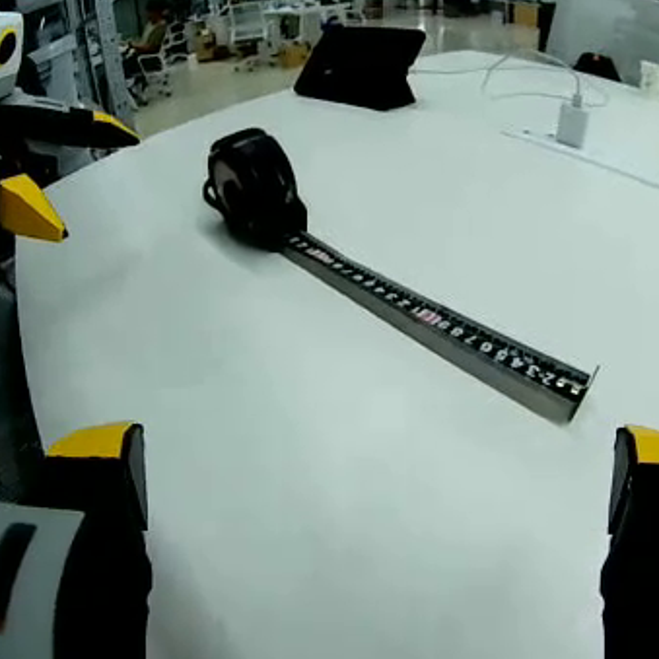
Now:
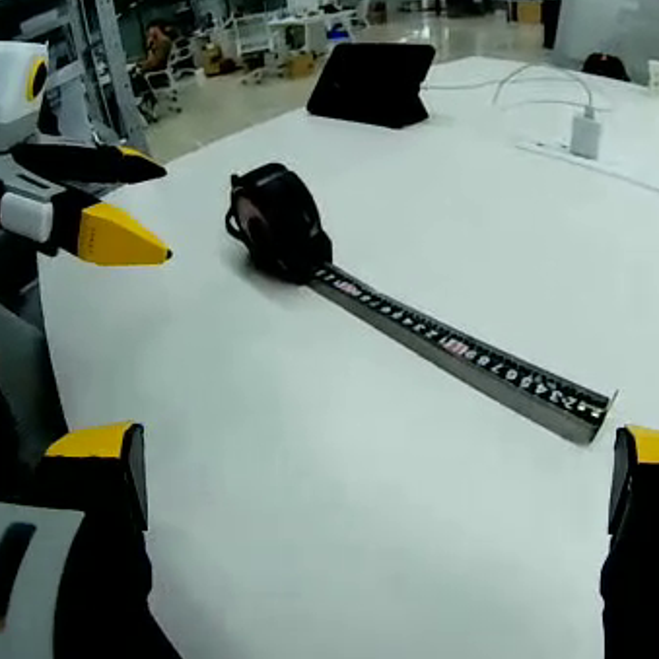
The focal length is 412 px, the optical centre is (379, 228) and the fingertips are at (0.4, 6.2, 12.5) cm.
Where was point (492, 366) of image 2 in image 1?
[466, 337]
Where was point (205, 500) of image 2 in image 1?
[176, 474]
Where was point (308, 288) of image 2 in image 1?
[279, 255]
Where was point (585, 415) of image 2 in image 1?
[564, 392]
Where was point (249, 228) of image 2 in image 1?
[225, 193]
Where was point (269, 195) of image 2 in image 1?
[244, 157]
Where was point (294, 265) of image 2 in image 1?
[264, 227]
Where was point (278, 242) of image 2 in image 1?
[251, 204]
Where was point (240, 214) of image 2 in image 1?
[216, 180]
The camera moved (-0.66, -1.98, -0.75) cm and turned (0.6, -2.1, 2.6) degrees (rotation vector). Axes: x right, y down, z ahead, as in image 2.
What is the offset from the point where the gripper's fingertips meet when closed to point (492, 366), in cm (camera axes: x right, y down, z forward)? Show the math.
Same point in image 1: (466, 337)
Lens distortion: too large to triangulate
Depth by eye ~ 22.7 cm
Right of the camera ~ 6.6 cm
Down from the camera ~ 8.1 cm
Offset = (right, down, depth) - fingertips = (6.6, 8.1, 22.7) - (0.4, 6.2, 12.5) = (6.2, 1.9, 10.2) cm
Between the fingers? no
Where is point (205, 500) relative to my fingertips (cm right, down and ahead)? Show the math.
Same point in image 1: (176, 474)
Lens distortion: too large to triangulate
Depth by eye ~ 17.4 cm
Right of the camera ~ -9.5 cm
Down from the camera ~ 14.8 cm
Offset = (right, down, depth) - fingertips = (-9.5, 14.8, 17.4) - (0.4, 6.2, 12.5) = (-9.9, 8.6, 4.9) cm
Between the fingers? no
